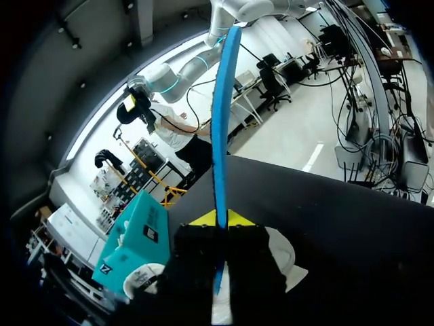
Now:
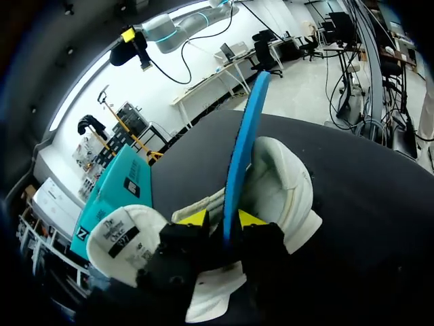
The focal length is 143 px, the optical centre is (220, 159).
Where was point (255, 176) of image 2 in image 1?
hidden
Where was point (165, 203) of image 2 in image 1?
hidden
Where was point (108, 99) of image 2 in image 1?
[124, 136]
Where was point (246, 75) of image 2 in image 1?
[256, 105]
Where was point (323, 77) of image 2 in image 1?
[329, 95]
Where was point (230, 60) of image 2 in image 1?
[239, 91]
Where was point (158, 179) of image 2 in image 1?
[174, 224]
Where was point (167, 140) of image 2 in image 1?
[185, 174]
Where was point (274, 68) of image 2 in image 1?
[282, 93]
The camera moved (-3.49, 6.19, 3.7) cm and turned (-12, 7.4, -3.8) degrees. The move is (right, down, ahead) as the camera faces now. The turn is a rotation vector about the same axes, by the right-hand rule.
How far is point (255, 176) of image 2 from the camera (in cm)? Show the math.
In image 1: hidden, so can't triangulate
Depth: about 12.8 cm
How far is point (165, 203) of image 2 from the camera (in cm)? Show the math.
In image 1: hidden, so can't triangulate
Depth: about 34.0 cm
